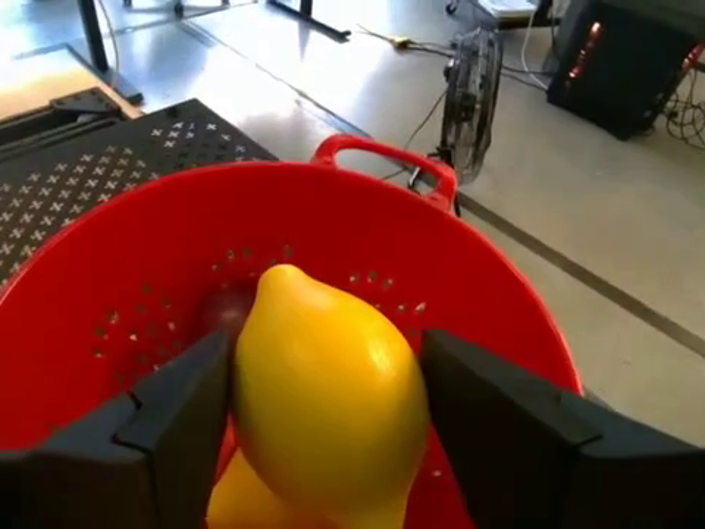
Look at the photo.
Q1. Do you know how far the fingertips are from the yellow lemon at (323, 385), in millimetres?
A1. My estimate: 20 millimetres.

